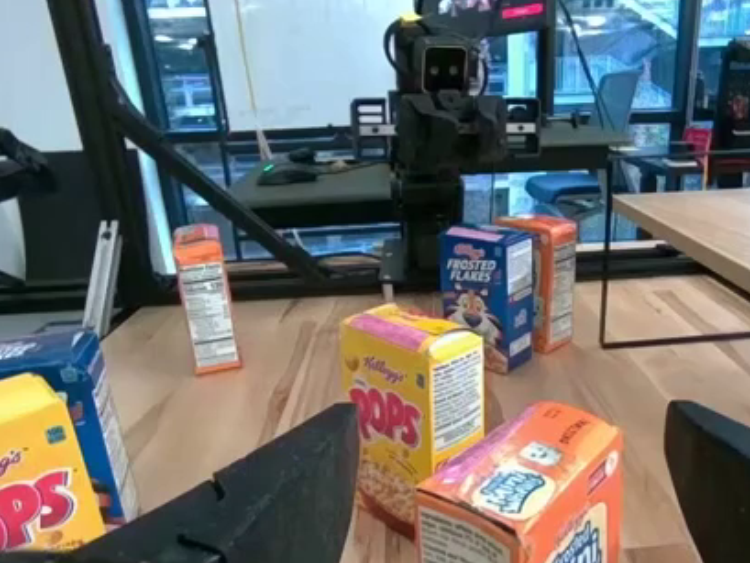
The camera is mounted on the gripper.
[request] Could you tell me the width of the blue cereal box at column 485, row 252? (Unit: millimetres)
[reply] 81 millimetres
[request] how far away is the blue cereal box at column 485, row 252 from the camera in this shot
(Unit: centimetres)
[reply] 49.8 centimetres
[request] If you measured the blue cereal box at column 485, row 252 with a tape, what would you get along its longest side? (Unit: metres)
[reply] 0.129 metres
